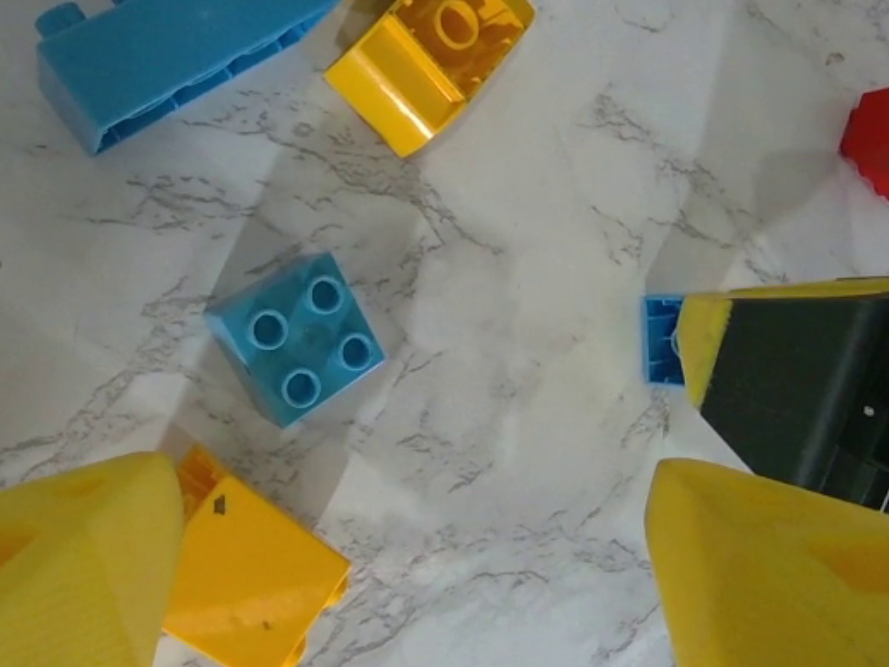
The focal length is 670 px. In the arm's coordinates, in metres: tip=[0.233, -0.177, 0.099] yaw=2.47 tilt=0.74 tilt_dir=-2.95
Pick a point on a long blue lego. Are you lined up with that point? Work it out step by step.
Long blue lego: at (119, 69)
Going straight down, the gripper lands at: (257, 410)
Error right in the picture: about -0.034 m
Error up in the picture: about 0.071 m
Picture right, in the arm's axes = (cos(yaw), sin(yaw)) = (cos(2.47), sin(2.47)) = (-0.783, 0.622)
Picture up, in the arm's axes = (-sin(yaw), cos(yaw)) = (-0.622, -0.783)
Move = error right * picture right + error up * picture up = -0.034 * (-0.783, 0.622) + 0.071 * (-0.622, -0.783) = (-0.018, -0.077) m
New position = tip + move = (0.233, -0.177) + (-0.018, -0.077) = (0.215, -0.254) m
Distance to move = sqrt((-0.018)^2 + (-0.077)^2) = 0.079 m
Lined up (within 0.02 m)? 0.079 >= 0.02, so no
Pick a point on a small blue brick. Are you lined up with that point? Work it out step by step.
Small blue brick: at (294, 335)
Going straight down, the gripper lands at: (257, 410)
Error right in the picture: about 0.008 m
Error up in the picture: about 0.018 m
Picture right, in the arm's axes = (cos(yaw), sin(yaw)) = (cos(2.47), sin(2.47)) = (-0.783, 0.622)
Picture up, in the arm's axes = (-sin(yaw), cos(yaw)) = (-0.622, -0.783)
Move = error right * picture right + error up * picture up = 0.008 * (-0.783, 0.622) + 0.018 * (-0.622, -0.783) = (-0.017, -0.009) m
New position = tip + move = (0.233, -0.177) + (-0.017, -0.009) = (0.216, -0.186) m
Distance to move = sqrt((-0.017)^2 + (-0.009)^2) = 0.019 m
Lined up (within 0.02 m)? 0.019 < 0.02, so yes
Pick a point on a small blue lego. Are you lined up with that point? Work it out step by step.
Small blue lego: at (659, 309)
Going straight down, the gripper lands at: (257, 410)
Error right in the picture: about 0.147 m
Error up in the picture: about 0.024 m
Picture right, in the arm's axes = (cos(yaw), sin(yaw)) = (cos(2.47), sin(2.47)) = (-0.783, 0.622)
Picture up, in the arm's axes = (-sin(yaw), cos(yaw)) = (-0.622, -0.783)
Move = error right * picture right + error up * picture up = 0.147 * (-0.783, 0.622) + 0.024 * (-0.622, -0.783) = (-0.130, 0.073) m
New position = tip + move = (0.233, -0.177) + (-0.130, 0.073) = (0.103, -0.104) m
Distance to move = sqrt((-0.130)^2 + 0.073^2) = 0.149 m
Lined up (within 0.02 m)? 0.149 >= 0.02, so no
